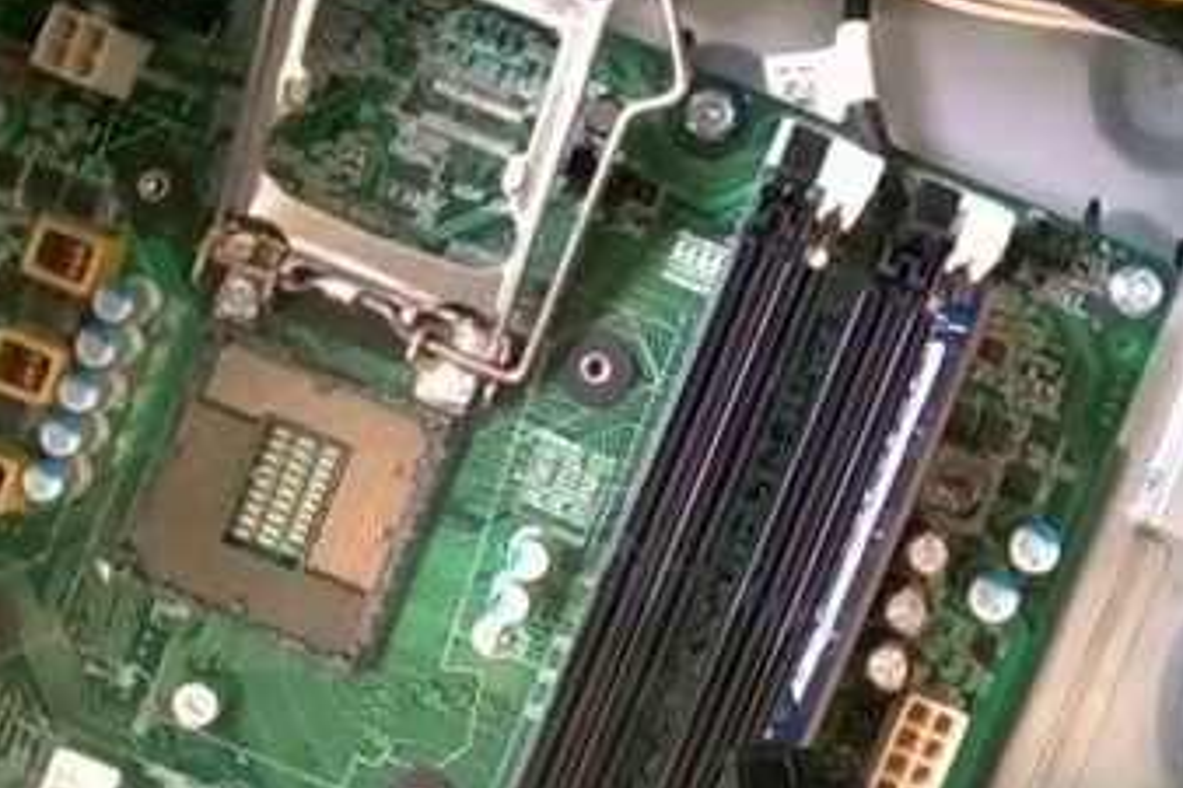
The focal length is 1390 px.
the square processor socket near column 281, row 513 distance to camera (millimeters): 216
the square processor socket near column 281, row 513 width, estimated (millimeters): 40
